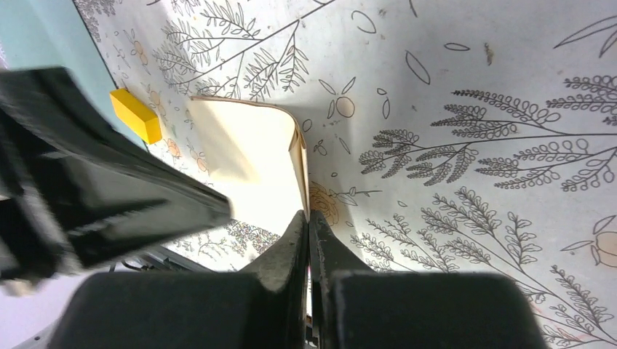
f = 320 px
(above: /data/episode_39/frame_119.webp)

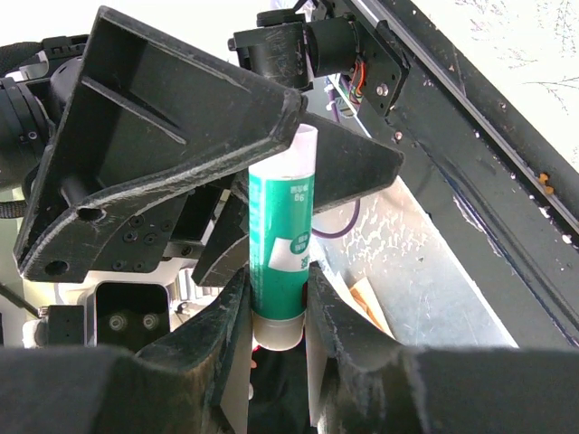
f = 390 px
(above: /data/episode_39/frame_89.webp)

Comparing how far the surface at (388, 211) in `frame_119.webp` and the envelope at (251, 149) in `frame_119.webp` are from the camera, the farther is the envelope at (251, 149) in `frame_119.webp`.
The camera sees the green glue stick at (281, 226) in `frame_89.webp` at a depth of 11 cm.
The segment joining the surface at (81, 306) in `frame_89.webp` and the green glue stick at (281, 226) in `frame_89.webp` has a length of 13 cm.
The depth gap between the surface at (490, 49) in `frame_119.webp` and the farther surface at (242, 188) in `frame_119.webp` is 13 cm.
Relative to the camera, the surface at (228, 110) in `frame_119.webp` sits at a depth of 18 cm.
